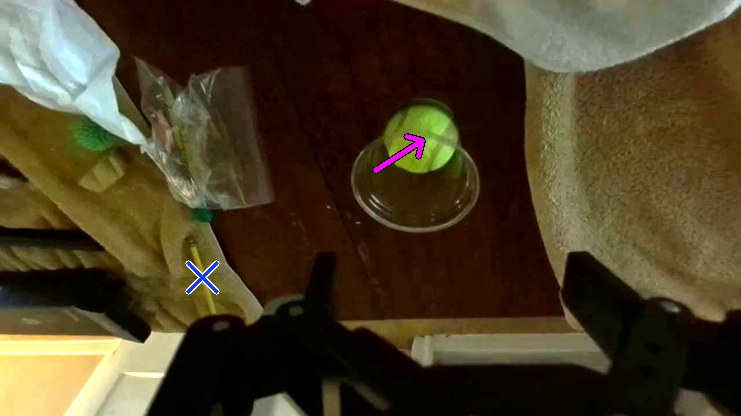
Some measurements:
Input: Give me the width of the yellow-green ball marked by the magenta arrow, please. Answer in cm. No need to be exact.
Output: about 6 centimetres
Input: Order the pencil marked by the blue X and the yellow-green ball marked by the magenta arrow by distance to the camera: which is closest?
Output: the yellow-green ball
